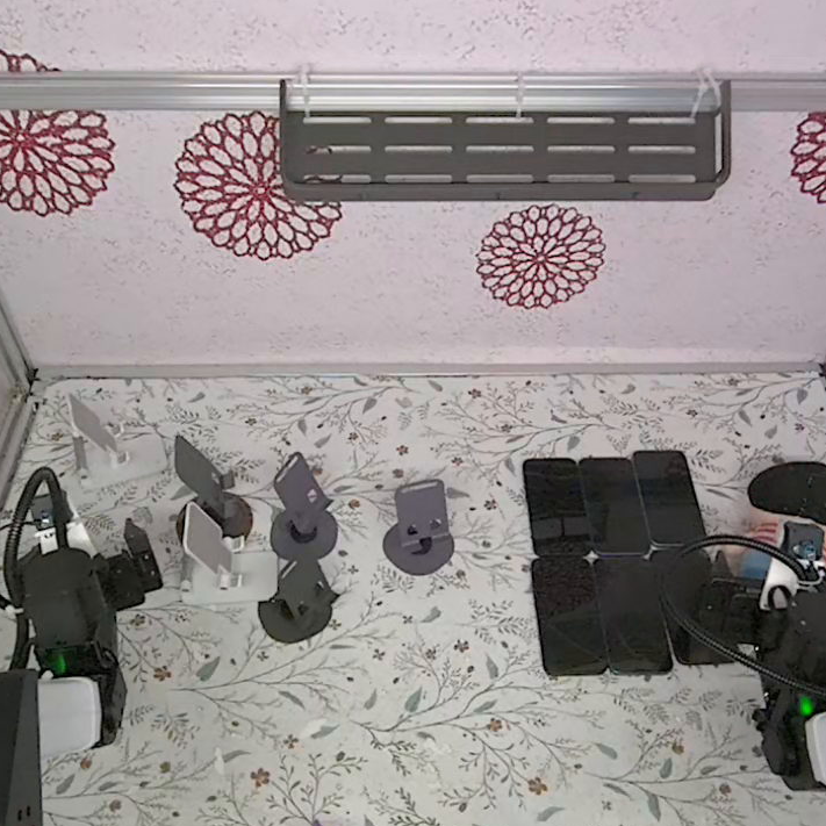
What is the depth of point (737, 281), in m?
1.17
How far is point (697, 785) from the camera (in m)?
0.87
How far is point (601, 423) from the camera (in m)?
1.18
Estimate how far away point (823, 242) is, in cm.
113.1
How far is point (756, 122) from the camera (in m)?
0.99
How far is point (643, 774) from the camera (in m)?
0.88
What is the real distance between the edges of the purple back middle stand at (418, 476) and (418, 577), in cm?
13.2
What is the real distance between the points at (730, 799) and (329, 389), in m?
0.71
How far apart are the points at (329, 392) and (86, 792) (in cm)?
59.4
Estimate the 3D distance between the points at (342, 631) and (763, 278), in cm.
73.3
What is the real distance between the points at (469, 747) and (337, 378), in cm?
56.9
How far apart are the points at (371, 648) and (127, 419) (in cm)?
48.5
